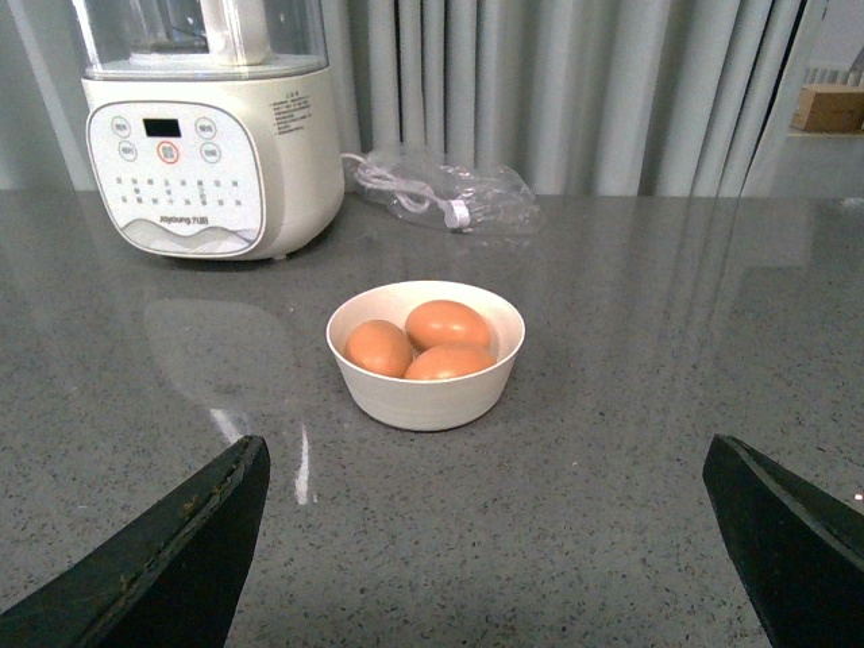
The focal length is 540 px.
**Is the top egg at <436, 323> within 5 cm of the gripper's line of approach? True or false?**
False

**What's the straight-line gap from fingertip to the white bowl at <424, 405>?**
About 19.4 cm

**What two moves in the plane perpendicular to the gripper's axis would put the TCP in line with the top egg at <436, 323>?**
Left: 0.7 cm, down: 10.1 cm

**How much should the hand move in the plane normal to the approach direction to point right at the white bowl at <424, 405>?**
Left: 1.3 cm, down: 11.2 cm

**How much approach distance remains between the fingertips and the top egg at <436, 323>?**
About 22.8 cm

